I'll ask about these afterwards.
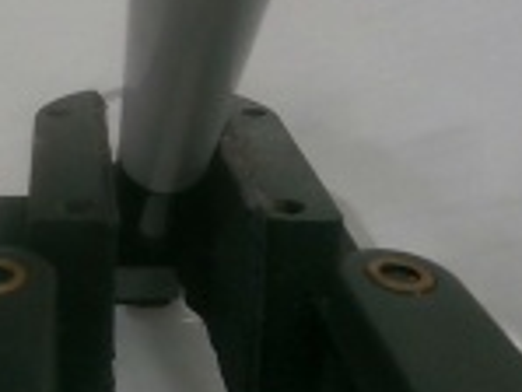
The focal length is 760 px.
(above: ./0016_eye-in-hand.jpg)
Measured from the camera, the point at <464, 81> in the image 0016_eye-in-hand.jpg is 11.5 cm away.
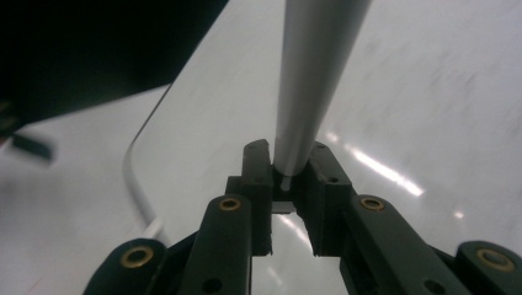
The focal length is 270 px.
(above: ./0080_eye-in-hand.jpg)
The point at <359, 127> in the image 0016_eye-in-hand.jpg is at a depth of 11.8 cm.
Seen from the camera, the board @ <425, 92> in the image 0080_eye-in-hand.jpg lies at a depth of 14.0 cm.
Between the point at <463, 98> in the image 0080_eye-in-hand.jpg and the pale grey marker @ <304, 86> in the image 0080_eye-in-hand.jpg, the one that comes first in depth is the pale grey marker @ <304, 86> in the image 0080_eye-in-hand.jpg.
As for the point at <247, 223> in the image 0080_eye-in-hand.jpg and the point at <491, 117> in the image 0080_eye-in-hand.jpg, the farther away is the point at <491, 117> in the image 0080_eye-in-hand.jpg.
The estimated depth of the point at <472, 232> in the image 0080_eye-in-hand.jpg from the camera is 11.2 cm.
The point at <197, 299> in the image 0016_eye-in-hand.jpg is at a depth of 9.6 cm.
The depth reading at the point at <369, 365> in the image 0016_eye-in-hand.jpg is 6.8 cm.
